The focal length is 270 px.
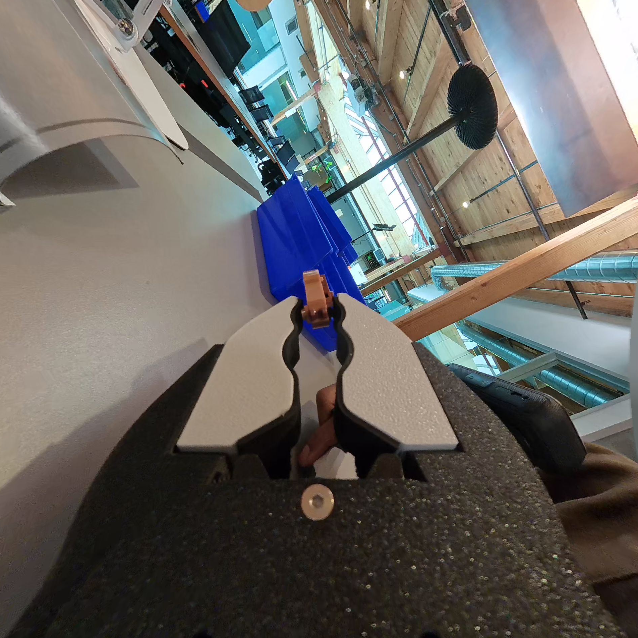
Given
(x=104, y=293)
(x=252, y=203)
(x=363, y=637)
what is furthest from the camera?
(x=252, y=203)

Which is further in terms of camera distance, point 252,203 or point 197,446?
point 252,203

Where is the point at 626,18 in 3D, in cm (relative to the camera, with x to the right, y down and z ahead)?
(146.0, -142.2, 127.1)

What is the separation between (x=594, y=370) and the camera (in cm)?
242.2

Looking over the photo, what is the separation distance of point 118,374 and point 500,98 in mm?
4244

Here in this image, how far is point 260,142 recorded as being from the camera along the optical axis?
2.485 metres

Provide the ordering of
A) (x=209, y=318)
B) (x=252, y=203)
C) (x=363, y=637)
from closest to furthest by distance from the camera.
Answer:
(x=363, y=637) < (x=209, y=318) < (x=252, y=203)

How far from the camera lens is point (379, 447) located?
6.6 cm

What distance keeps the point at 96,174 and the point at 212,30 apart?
319.4 centimetres

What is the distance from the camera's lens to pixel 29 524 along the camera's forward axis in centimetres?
7.8

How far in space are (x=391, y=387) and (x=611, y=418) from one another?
2.895 m

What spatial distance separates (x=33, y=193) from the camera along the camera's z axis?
0.419ft

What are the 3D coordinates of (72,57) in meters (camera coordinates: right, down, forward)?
(-0.092, -0.098, 0.101)

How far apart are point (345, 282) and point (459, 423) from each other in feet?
1.779

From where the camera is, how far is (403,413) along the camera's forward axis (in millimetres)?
70

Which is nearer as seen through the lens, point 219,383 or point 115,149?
point 219,383

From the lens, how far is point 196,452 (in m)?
0.062

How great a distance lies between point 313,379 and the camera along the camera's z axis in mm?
357

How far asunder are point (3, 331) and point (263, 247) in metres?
0.377

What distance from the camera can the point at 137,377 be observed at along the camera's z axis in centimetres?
13.0

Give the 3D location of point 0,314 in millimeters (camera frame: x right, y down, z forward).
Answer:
(-111, -2, 95)

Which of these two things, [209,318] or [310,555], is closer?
[310,555]

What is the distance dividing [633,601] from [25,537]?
0.387 metres
